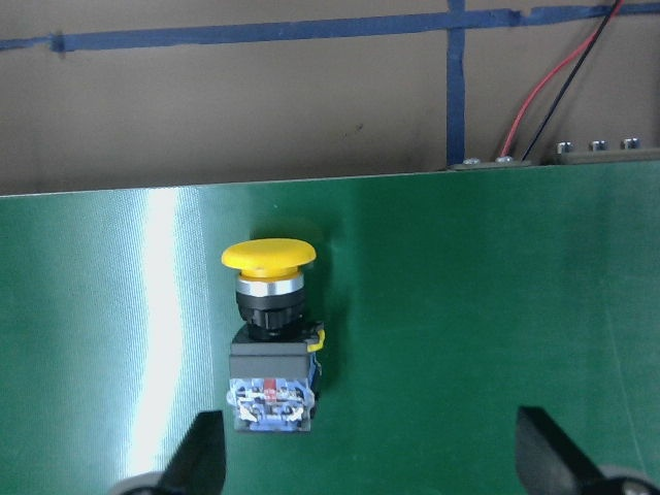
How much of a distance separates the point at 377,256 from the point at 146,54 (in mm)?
189

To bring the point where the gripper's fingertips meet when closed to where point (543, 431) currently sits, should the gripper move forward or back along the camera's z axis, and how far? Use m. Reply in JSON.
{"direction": "back", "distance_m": 0.032}

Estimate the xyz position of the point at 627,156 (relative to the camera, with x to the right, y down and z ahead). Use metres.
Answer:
(0.128, -0.040, 0.207)

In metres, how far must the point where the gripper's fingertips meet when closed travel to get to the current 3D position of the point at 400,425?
0.072

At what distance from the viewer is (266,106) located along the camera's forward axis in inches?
11.16

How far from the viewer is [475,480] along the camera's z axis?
22.2 cm

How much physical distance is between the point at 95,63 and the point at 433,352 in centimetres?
25.6

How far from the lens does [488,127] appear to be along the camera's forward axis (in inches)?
10.84

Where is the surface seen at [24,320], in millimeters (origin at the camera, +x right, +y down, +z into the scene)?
(-151, 36, 235)

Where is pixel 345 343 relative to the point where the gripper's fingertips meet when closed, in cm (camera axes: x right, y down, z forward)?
(-0.5, -1.3, 6.4)

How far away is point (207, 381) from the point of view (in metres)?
0.230

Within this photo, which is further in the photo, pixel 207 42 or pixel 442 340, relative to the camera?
pixel 207 42

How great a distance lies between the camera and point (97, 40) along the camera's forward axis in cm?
28.7

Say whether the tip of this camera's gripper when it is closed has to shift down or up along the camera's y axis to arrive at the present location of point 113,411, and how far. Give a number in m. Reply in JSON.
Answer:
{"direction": "down", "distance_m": 0.023}

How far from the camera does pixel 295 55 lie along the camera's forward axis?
27.9 centimetres

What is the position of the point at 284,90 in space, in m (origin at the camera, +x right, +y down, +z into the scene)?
(-0.028, -0.092, 0.282)

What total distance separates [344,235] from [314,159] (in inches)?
3.22

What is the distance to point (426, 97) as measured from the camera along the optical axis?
0.276 metres

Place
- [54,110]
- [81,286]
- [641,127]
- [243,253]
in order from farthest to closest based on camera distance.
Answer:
1. [54,110]
2. [641,127]
3. [81,286]
4. [243,253]

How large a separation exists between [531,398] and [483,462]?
0.037 m

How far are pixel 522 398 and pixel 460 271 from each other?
0.214 ft

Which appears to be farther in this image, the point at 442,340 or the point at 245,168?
the point at 245,168

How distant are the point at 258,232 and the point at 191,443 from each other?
11.4 centimetres

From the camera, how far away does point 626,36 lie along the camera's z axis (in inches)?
10.44

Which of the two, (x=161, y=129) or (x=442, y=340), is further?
(x=161, y=129)

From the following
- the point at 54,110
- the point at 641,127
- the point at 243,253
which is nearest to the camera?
the point at 243,253

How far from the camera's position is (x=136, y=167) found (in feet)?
0.959
